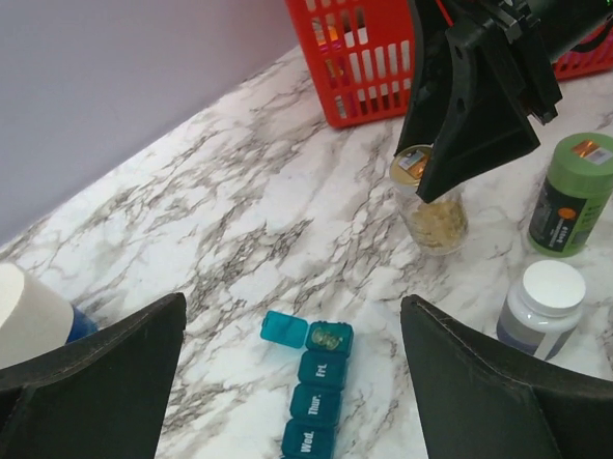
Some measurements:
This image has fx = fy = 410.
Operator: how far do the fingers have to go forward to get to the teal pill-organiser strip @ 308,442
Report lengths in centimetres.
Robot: 0.5 centimetres.
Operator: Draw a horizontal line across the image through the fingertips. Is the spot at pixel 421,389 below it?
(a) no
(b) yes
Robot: b
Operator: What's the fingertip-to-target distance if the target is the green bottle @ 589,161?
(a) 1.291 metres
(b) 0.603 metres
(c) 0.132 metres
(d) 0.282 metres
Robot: d
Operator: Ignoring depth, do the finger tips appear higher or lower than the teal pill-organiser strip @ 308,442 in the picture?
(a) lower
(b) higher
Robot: b
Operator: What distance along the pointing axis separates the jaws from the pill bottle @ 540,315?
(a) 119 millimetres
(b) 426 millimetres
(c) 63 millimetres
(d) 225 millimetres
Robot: c
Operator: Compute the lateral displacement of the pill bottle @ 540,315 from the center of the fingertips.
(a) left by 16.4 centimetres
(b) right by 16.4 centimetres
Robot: b
